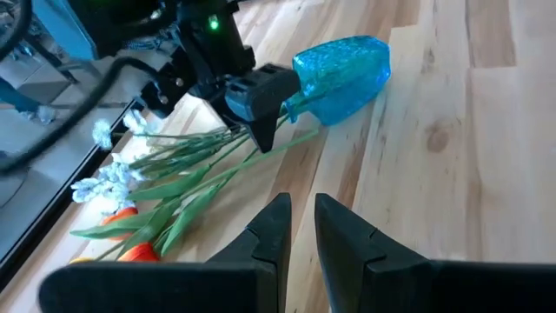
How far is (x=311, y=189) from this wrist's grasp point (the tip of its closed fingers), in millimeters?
173

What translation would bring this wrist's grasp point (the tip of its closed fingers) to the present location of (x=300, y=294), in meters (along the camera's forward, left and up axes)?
(0.115, -0.006, -0.089)

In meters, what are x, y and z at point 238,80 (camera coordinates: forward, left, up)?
(0.226, 0.033, 0.063)

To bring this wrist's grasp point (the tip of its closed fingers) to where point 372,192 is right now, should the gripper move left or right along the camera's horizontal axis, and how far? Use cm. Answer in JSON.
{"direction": "right", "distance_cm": 7.4}

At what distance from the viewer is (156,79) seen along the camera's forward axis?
0.215 metres

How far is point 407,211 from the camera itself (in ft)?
0.770

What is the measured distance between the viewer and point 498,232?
20.3 centimetres

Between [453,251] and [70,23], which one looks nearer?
[70,23]

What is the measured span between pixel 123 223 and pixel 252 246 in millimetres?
307

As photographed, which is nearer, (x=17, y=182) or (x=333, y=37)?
(x=333, y=37)

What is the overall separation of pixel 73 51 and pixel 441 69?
347 mm

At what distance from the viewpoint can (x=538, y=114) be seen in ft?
0.804

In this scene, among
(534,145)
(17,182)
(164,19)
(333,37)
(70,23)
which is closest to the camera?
(70,23)

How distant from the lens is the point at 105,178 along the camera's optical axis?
1.159 ft

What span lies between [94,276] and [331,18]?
513 millimetres

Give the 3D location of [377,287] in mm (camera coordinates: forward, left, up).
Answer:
(55, -19, -25)

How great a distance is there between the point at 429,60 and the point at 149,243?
1.248 feet

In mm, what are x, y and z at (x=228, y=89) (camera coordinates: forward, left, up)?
(221, 40, 55)

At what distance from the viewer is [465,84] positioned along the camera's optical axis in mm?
292

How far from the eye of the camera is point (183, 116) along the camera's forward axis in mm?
446

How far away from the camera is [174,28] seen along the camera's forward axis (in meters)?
0.216

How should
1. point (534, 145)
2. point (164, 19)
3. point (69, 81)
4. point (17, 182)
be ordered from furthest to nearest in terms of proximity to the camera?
point (69, 81), point (17, 182), point (534, 145), point (164, 19)

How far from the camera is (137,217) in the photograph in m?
0.319

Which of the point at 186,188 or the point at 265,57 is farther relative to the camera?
the point at 265,57

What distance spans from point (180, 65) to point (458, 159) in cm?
25.1

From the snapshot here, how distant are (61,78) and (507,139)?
4.346 meters

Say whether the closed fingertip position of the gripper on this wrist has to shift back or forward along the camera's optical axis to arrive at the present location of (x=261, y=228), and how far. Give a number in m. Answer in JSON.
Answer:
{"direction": "back", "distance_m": 0.035}
